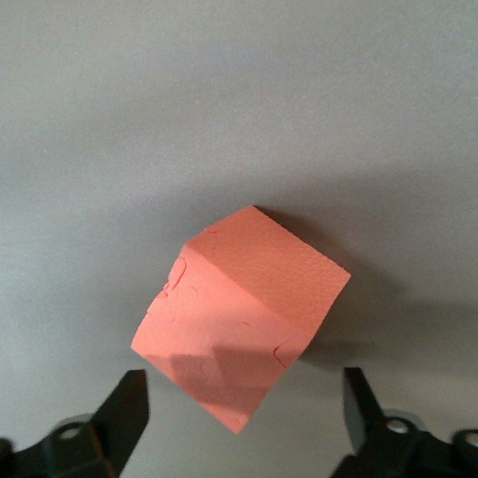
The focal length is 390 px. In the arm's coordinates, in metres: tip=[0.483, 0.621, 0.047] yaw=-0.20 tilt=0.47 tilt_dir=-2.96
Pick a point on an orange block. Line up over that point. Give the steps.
Orange block: pixel (249, 308)
Going straight down, the gripper lands at: (246, 380)
Error right in the image: about 0.008 m
Error up in the image: about 0.039 m
Image right, in the arm's axes = (cos(yaw), sin(yaw)) = (cos(-0.20), sin(-0.20)) = (0.980, -0.199)
Image up, in the arm's axes = (-sin(yaw), cos(yaw)) = (0.199, 0.980)
Move = error right * image right + error up * image up = 0.008 * (0.980, -0.199) + 0.039 * (0.199, 0.980) = (0.016, 0.037) m
Goal = tip + move = (0.483, 0.621) + (0.016, 0.037) = (0.499, 0.658) m
Distance to move = sqrt(0.016^2 + 0.037^2) = 0.040 m
Already lined up (within 0.02 m)? 0.040 >= 0.02, so no
